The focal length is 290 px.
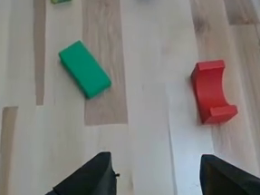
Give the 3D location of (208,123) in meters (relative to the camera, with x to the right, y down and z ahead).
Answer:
(0.083, 0.028, 0.310)

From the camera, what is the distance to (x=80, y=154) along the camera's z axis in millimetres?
298

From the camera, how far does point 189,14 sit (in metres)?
0.365

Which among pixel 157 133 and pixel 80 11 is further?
pixel 80 11

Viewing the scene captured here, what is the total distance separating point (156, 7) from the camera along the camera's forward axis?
1.204ft

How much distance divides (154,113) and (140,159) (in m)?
0.051

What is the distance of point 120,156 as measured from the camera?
29.8cm

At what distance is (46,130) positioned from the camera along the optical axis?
30.6 cm

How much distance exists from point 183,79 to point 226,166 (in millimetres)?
247

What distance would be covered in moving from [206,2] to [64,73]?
195mm

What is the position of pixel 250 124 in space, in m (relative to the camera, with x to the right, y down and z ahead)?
(0.130, 0.030, 0.315)

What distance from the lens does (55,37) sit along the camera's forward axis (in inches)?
13.68

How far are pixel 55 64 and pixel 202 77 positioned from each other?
0.163m

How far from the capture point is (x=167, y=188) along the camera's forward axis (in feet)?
0.943

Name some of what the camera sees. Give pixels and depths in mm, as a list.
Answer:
- red arch (212,91): 316 mm

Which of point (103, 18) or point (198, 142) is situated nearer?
point (198, 142)

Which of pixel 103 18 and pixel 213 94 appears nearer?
pixel 213 94

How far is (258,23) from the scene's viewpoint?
0.362m
